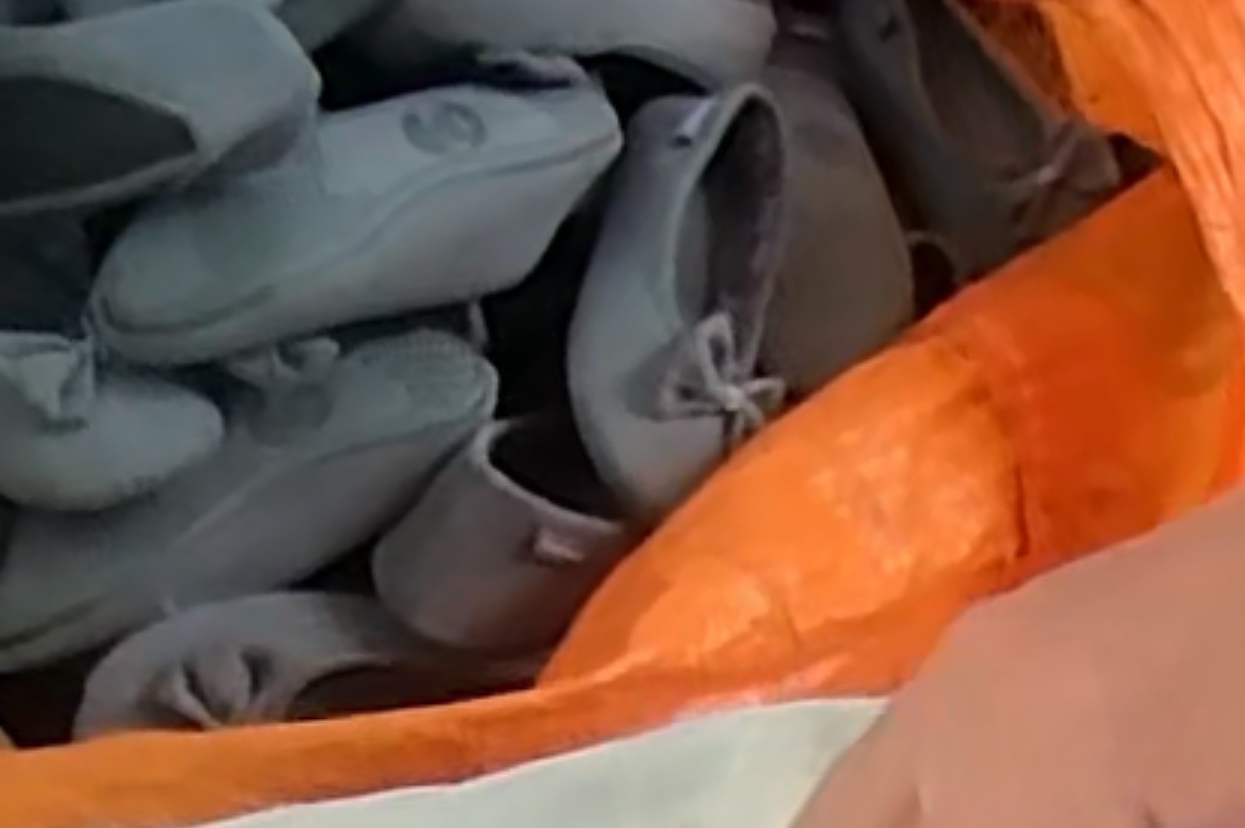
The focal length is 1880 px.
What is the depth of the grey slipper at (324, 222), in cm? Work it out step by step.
Edges: (96, 276), (620, 152)
True span across the line of sight ≈ 23.0 cm
Span in the image = √((620 - 96)² + (276 - 152)²) = 538 px
Distance from the camera = focal length × true span / span in the image = 1880 × 23.0 / 538 = 80.4 cm
